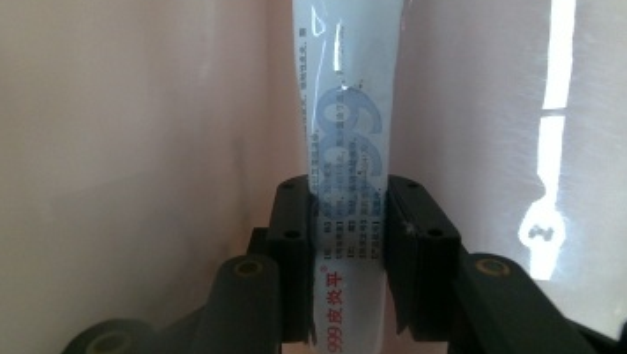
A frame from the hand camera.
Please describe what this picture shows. The picture shows a black gripper holding a white tube printed with red and dark lettering, in front of a pale, shiny surface.
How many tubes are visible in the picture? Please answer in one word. One
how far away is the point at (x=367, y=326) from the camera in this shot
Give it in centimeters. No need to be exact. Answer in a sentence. The camera sees the point at (x=367, y=326) at a depth of 11 centimeters.
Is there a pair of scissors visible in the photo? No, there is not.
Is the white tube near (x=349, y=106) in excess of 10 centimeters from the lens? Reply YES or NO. NO
